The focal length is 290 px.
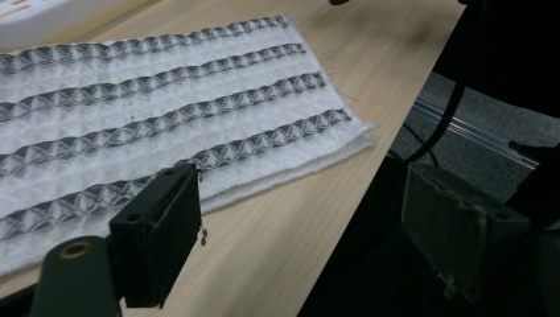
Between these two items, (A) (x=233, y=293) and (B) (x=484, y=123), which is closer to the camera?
(A) (x=233, y=293)

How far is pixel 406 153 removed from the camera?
40.06 inches

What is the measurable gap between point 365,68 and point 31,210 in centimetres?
22.2

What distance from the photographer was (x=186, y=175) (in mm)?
88

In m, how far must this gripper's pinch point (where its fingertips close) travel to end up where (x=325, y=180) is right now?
0.05

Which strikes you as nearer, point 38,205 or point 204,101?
point 38,205

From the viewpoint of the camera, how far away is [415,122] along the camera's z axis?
1.12 m

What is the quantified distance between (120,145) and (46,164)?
0.108 feet

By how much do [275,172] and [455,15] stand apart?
0.28m

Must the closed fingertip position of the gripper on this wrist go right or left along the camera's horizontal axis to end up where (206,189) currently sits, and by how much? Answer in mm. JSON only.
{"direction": "left", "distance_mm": 45}

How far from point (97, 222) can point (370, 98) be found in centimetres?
17.9

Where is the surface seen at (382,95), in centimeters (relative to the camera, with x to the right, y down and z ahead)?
(7.4, -4.6, 20.7)

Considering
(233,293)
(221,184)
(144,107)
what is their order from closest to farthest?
(233,293) → (221,184) → (144,107)

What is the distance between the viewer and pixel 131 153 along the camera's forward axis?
0.477 ft

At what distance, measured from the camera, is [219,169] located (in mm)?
147

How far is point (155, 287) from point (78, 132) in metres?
0.12

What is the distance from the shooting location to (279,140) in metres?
0.16

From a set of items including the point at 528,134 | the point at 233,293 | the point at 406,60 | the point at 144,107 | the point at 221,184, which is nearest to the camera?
the point at 233,293

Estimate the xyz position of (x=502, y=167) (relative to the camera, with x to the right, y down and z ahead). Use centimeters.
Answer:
(82.0, 3.1, 104.9)

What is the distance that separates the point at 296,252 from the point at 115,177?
0.306ft

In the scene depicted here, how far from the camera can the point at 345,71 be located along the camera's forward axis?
0.715ft

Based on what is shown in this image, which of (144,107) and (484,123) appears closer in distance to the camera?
(144,107)

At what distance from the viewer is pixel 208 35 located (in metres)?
0.21

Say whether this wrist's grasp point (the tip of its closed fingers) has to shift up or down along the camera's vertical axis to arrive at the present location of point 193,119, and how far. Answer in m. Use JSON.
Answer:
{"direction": "up", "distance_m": 0.030}

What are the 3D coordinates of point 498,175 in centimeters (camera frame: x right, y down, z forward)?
(78.8, 5.9, 102.6)

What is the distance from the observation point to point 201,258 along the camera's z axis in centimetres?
12.6

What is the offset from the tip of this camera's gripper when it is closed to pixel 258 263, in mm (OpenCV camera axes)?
(-19, 39, 15)
